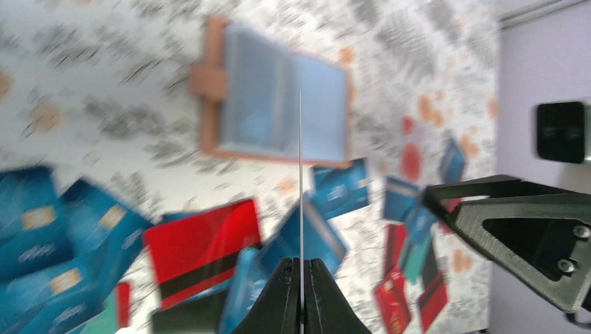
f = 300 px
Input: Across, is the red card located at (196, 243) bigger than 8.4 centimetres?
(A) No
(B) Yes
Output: (A) No
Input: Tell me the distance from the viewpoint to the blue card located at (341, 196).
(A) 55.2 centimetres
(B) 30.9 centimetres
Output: (B) 30.9 centimetres
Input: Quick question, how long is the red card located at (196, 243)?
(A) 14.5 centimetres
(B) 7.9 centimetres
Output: (B) 7.9 centimetres
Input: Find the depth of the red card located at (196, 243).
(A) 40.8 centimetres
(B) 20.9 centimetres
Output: (B) 20.9 centimetres
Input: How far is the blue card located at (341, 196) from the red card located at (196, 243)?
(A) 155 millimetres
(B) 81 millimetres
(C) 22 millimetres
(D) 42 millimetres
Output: (A) 155 millimetres
